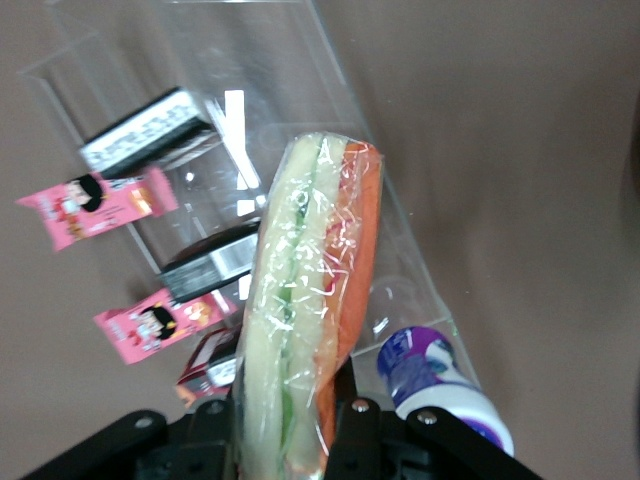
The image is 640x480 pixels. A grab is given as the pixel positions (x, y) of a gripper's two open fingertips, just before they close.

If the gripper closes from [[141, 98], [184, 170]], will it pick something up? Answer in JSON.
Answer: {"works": true}

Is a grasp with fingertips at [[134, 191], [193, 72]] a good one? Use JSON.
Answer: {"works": true}

